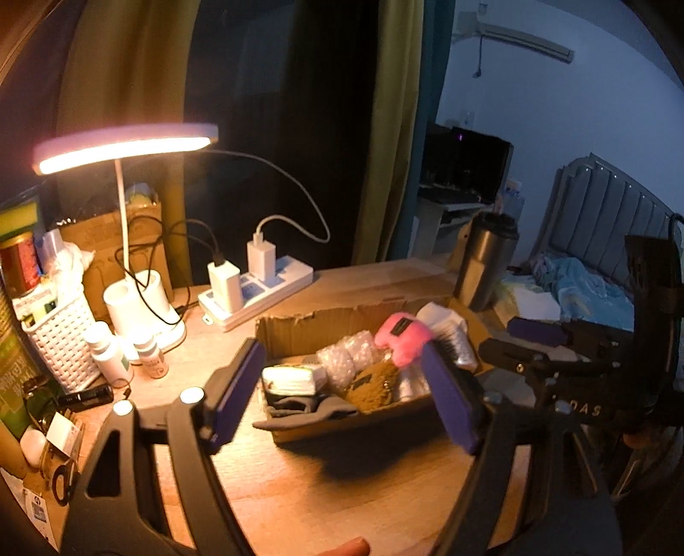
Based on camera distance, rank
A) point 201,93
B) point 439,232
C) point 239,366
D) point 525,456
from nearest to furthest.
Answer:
point 239,366 < point 525,456 < point 201,93 < point 439,232

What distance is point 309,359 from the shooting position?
0.306 m

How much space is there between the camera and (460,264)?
0.437 m

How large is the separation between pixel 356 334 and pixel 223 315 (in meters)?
0.177

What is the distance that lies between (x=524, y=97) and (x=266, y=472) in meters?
2.359

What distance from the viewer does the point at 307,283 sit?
447 mm

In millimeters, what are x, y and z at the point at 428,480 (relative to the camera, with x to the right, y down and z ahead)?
(87, 200, 188)

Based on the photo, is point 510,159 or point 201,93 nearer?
point 201,93

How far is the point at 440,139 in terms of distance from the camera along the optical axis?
1399mm

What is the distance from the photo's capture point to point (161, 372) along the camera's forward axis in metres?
0.243

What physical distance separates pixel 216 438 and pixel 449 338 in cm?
28.3

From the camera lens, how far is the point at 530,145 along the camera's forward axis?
138.7 cm

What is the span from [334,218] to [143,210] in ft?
2.599

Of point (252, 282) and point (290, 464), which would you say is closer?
point (290, 464)

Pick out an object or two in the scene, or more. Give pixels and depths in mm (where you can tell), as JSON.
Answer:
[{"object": "white basket", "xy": [58, 340]}, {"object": "brown fuzzy pouch", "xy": [372, 383], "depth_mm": 239}]

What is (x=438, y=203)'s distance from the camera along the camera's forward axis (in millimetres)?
1118

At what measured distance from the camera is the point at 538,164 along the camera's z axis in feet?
4.637

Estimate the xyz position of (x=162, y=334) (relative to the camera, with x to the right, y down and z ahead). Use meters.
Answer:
(-0.237, 0.077, 0.285)
